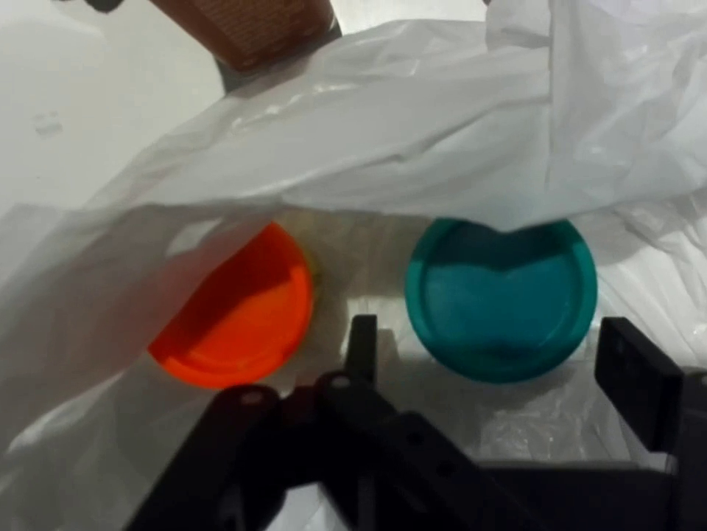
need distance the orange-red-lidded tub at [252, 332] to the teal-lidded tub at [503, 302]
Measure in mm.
82
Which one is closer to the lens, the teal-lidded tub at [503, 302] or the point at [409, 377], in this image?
teal-lidded tub at [503, 302]
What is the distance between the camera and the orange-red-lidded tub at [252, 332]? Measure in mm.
181
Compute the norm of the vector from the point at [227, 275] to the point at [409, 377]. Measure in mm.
73
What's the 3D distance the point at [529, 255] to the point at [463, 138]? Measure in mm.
56
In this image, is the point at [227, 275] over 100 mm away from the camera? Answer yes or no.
yes
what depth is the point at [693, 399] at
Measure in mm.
108
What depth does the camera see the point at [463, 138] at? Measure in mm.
125
